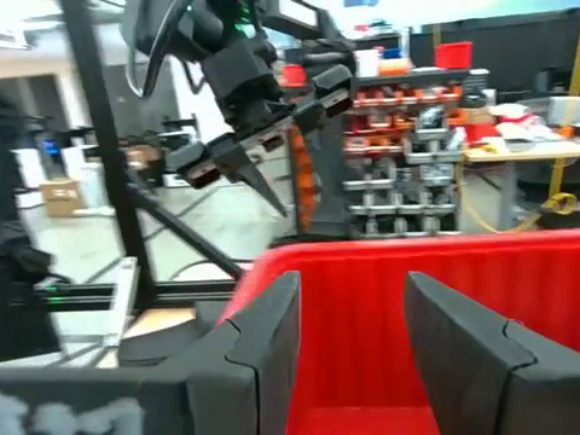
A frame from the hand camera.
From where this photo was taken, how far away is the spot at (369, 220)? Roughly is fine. approximately 229 cm
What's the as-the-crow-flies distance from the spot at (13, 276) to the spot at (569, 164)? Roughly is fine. approximately 284 cm
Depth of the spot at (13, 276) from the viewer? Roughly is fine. approximately 76 cm
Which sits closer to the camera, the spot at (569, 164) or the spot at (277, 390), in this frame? the spot at (277, 390)
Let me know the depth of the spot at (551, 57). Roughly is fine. approximately 380 cm
